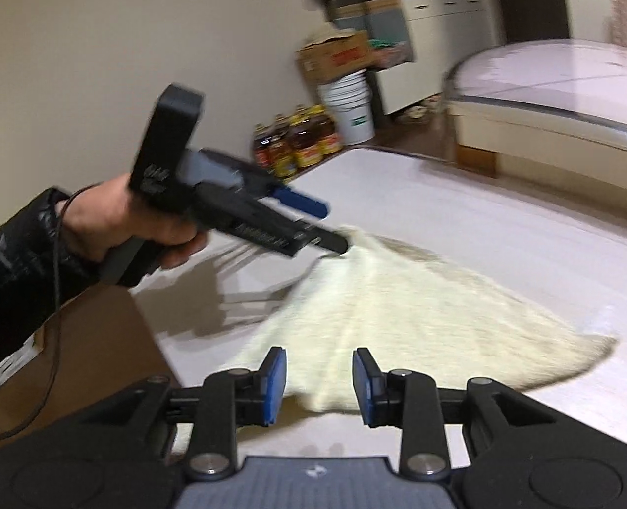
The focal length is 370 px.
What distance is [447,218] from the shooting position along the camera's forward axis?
1.195 feet

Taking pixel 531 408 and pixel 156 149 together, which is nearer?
pixel 531 408

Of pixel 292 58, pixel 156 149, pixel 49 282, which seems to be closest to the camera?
pixel 156 149

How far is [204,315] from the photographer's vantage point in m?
0.345

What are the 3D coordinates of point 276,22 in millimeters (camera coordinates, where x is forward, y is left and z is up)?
(1947, 234, 1437)

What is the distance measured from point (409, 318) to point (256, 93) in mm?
2105

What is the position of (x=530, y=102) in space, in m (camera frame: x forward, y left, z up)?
(0.336, -0.241, 0.173)

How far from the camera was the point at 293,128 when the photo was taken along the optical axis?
2.043m

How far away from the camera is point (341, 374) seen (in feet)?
0.788

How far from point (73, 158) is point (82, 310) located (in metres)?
0.802

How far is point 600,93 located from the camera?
1.057ft

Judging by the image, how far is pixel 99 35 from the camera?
1.430m

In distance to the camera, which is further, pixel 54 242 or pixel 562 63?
pixel 562 63

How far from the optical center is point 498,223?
0.333 meters

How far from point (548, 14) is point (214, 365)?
3384 mm

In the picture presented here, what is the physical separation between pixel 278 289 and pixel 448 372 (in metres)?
0.181

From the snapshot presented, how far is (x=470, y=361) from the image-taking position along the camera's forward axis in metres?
0.212

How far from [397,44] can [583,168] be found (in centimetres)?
227.8

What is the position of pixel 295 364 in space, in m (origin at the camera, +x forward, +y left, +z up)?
(0.247, 0.013, -0.076)

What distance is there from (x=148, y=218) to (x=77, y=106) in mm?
1832

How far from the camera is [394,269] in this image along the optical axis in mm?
316

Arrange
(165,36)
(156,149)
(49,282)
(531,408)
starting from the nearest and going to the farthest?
(531,408) < (156,149) < (49,282) < (165,36)

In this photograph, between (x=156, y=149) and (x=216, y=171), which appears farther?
(x=216, y=171)
